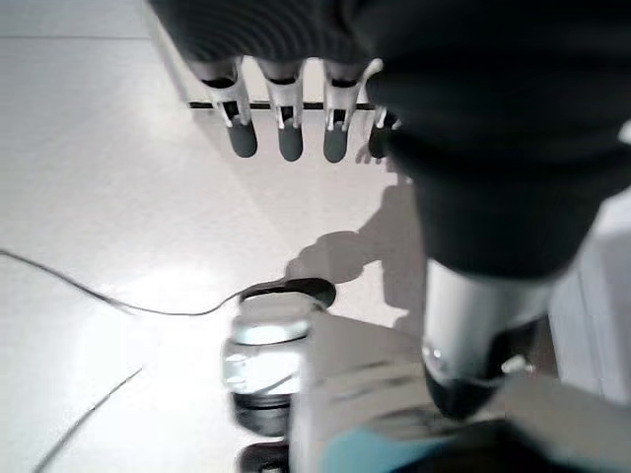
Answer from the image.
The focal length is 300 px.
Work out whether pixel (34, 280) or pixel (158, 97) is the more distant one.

pixel (158, 97)

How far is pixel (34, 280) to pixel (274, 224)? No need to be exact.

455 mm

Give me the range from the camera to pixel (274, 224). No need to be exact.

652 mm

